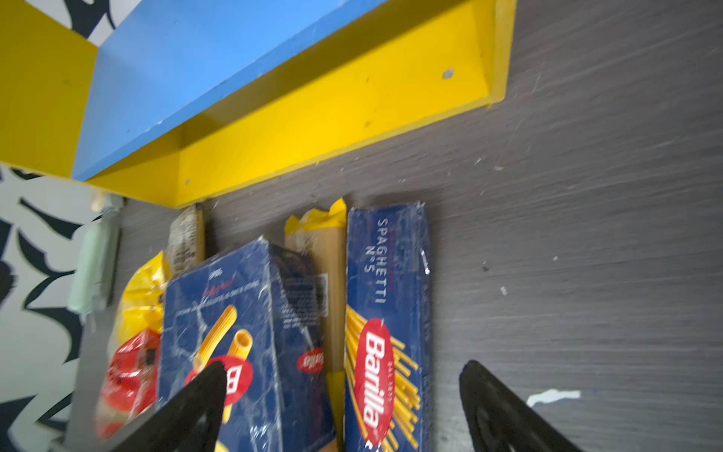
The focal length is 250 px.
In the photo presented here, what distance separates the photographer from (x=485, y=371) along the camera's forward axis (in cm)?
8.2

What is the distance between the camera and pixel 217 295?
0.24 m

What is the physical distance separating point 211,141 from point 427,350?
0.43 m

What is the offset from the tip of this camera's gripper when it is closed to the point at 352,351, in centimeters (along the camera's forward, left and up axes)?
(12.0, -0.7, -4.8)

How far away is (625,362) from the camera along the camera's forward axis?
165 mm

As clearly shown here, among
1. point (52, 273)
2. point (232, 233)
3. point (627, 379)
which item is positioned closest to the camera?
point (627, 379)

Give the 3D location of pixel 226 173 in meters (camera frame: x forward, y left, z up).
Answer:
(0.390, 0.184, 0.079)

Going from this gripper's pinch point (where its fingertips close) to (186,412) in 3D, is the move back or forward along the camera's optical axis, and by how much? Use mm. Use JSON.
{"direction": "back", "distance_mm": 25}

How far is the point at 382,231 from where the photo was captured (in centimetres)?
22.7

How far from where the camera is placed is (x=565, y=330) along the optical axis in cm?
18.1

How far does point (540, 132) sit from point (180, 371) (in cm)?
37.2

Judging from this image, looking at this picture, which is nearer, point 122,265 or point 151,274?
point 151,274

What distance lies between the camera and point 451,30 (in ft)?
0.83

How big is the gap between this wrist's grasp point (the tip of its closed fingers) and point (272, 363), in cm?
11.3

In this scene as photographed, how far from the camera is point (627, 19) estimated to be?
197 mm

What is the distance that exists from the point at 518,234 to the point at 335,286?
16.6 centimetres

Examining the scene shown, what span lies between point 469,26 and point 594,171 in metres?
0.17

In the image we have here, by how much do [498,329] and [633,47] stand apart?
0.23m

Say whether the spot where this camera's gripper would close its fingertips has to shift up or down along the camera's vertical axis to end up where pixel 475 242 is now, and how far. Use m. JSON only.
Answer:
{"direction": "up", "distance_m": 0.038}

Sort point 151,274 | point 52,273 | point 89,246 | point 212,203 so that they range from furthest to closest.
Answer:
point 52,273 → point 89,246 → point 212,203 → point 151,274

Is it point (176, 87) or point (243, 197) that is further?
point (243, 197)

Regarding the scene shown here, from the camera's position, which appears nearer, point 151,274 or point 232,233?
point 151,274

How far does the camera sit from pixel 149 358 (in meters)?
0.29

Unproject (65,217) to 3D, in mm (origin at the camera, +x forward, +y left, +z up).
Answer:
(613, 682, 25)

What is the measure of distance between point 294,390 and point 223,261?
4.92 inches

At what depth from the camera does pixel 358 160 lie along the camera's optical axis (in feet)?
0.96

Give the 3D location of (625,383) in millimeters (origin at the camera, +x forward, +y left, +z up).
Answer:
(163, -181, -94)
